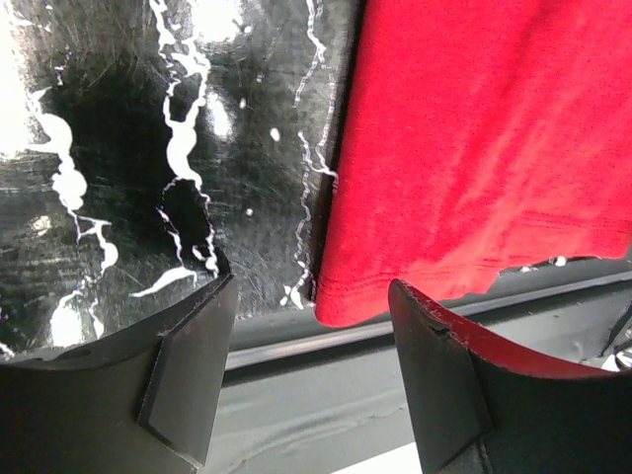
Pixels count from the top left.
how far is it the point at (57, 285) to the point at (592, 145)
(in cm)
Close to 24.8 cm.
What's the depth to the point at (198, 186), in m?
I'd estimate 0.130 m.
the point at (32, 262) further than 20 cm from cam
no
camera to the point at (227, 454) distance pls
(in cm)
That's 21.2 cm.
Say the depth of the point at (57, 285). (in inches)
The depth is 5.0 in.
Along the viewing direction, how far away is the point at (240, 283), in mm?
The point at (240, 283) sits about 158 mm away.
